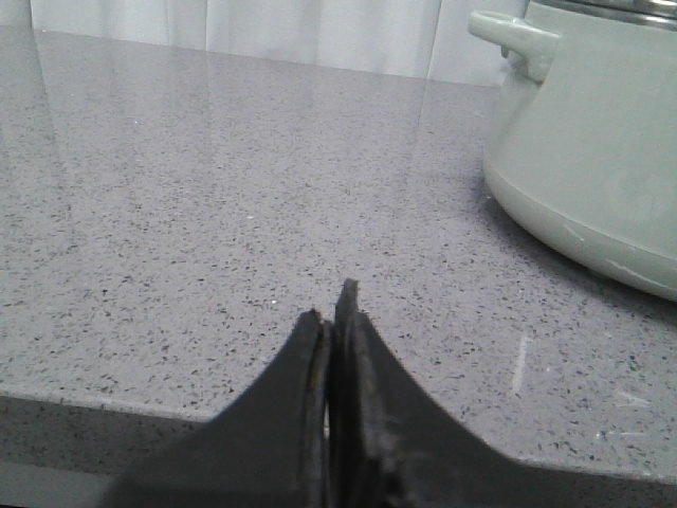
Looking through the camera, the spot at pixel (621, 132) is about 24.5 cm away.
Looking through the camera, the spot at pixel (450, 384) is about 20.8 cm away.
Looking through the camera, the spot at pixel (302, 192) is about 35.8 cm away.
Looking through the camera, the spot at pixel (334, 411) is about 10.9 cm away.
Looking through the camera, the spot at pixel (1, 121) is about 42.1 cm away.
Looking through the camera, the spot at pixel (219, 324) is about 22.7 cm away.
